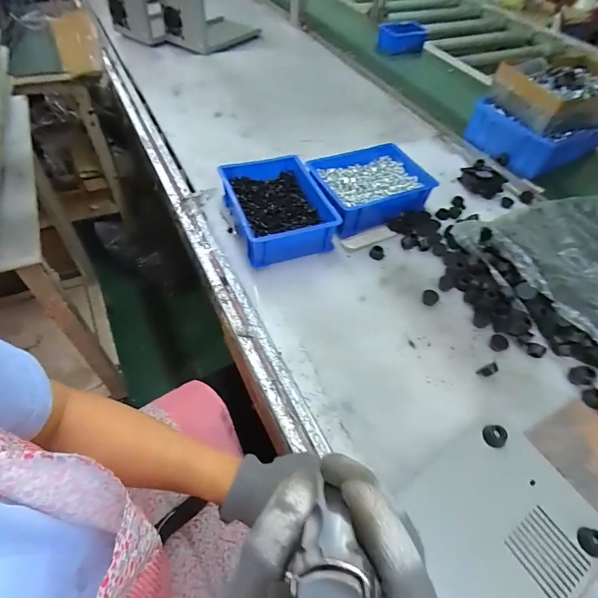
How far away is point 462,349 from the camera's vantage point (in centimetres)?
50.1

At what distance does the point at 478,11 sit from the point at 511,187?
138.9 cm

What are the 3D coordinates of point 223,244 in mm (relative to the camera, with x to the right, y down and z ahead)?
(-124, -89, 594)

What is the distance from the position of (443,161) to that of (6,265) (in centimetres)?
86.0

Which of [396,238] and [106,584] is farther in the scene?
[396,238]

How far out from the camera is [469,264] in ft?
1.89

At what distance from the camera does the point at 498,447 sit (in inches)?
15.87

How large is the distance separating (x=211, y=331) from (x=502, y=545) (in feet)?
4.43

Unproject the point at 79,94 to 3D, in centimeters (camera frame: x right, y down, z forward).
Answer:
(-58.2, -54.2, 96.3)

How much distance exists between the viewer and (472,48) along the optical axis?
1.38 metres

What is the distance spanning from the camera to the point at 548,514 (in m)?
0.37

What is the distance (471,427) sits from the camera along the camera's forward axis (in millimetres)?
425

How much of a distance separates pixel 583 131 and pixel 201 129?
2.647 feet

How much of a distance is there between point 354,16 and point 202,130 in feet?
2.57

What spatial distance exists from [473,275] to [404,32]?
1.03 metres

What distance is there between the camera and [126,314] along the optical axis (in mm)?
1350

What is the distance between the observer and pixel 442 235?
63.9 cm

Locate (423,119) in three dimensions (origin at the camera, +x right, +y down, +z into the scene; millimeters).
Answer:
(305, -440, 889)

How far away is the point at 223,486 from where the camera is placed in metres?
0.33

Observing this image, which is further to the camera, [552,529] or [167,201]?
[167,201]

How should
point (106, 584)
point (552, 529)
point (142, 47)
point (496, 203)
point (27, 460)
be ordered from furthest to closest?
1. point (142, 47)
2. point (496, 203)
3. point (552, 529)
4. point (27, 460)
5. point (106, 584)

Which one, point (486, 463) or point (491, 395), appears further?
point (491, 395)

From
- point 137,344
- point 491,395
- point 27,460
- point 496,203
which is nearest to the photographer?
point 27,460
